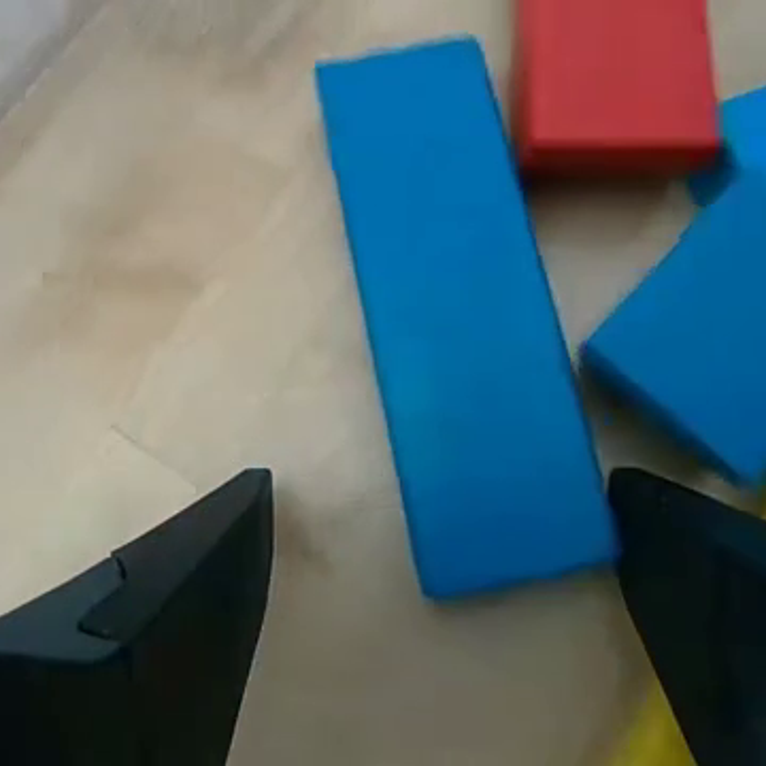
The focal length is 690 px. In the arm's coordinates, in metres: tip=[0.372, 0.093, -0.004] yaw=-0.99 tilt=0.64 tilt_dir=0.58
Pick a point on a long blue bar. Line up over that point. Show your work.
Long blue bar: pixel (462, 428)
Spot straight below the gripper: (435, 510)
Offset right in the image ≈ 0.004 m
Offset up in the image ≈ 0.009 m
Image right, in the arm's axes = (cos(yaw), sin(yaw)) = (cos(-0.99), sin(-0.99)) = (0.549, -0.836)
Image up, in the arm's axes = (-sin(yaw), cos(yaw)) = (0.836, 0.549)
Move = offset right × image right + offset up × image up = 0.004 × (0.549, -0.836) + 0.009 × (0.836, 0.549) = (0.010, 0.002) m
Goal = tip + move = (0.372, 0.093) + (0.010, 0.002) = (0.382, 0.095) m
Length of the move = √(0.010² + 0.002²) = 0.010 m
Lined up already (within 0.02 m)? 0.010 < 0.02, so yes
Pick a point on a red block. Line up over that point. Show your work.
Red block: pixel (611, 84)
Spot straight below the gripper: (435, 510)
Offset right in the image ≈ 0.029 m
Offset up in the image ≈ 0.065 m
Image right, in the arm's axes = (cos(yaw), sin(yaw)) = (cos(-0.99), sin(-0.99)) = (0.549, -0.836)
Image up, in the arm's axes = (-sin(yaw), cos(yaw)) = (0.836, 0.549)
Move = offset right × image right + offset up × image up = 0.029 × (0.549, -0.836) + 0.065 × (0.836, 0.549) = (0.070, 0.011) m
Goal = tip + move = (0.372, 0.093) + (0.070, 0.011) = (0.442, 0.104) m
Length of the move = √(0.070² + 0.011²) = 0.071 m
Lined up already (within 0.02 m)? 0.071 ≥ 0.02, so no
